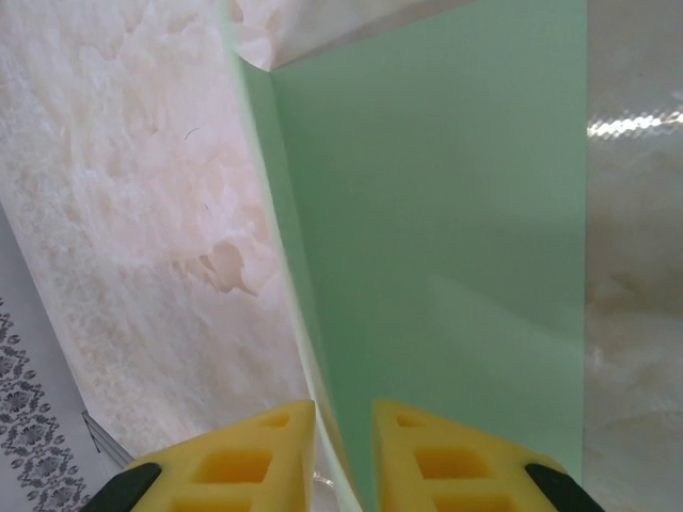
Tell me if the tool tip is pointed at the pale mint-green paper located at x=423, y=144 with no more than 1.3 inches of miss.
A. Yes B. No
B
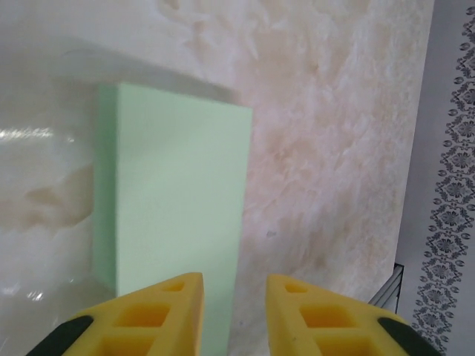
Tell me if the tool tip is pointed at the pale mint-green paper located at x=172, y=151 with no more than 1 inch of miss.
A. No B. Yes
A
